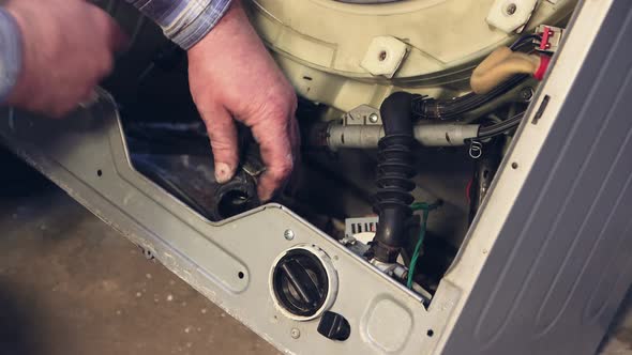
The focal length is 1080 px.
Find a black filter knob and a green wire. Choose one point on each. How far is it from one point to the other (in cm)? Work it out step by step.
Black filter knob: at (300, 282), depth: about 101.2 cm
Green wire: at (421, 235), depth: about 109.9 cm
Gap across the image: about 12.9 cm
Depth gap = 109.9 - 101.2 = 8.7 cm
Straight-line distance = sqrt(gap across the image^2 + depth gap^2) = sqrt(12.9^2 + 8.7^2) = 15.6 cm
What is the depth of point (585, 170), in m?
0.99
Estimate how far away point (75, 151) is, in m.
1.16
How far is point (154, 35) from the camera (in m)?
1.24
